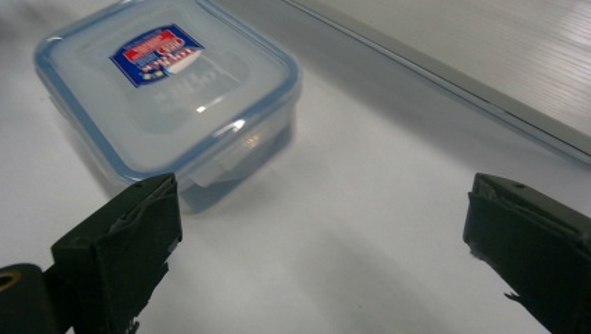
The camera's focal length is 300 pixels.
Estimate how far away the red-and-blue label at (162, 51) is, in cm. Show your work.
True span ~ 3.6 cm
Endpoints: (122, 72), (190, 38)
Span in the image = sqrt((190 - 122)**2 + (72 - 38)**2) = 76 px
Depth = focal length * true span / span in the image = 300 * 3.6 / 76 = 14.2 cm
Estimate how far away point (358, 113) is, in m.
0.186
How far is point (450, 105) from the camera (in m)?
0.186
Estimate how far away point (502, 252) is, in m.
0.073
